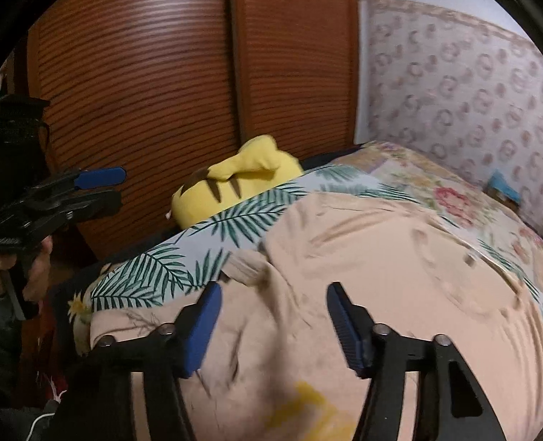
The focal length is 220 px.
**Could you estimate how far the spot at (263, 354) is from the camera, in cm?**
16.0 centimetres

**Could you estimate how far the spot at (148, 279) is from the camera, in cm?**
22.9 centimetres

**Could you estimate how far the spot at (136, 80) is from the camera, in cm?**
47.5 centimetres

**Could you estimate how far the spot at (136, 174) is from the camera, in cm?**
62.3 centimetres

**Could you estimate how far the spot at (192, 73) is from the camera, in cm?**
57.1 centimetres

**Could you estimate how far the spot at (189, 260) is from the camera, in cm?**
24.5 centimetres

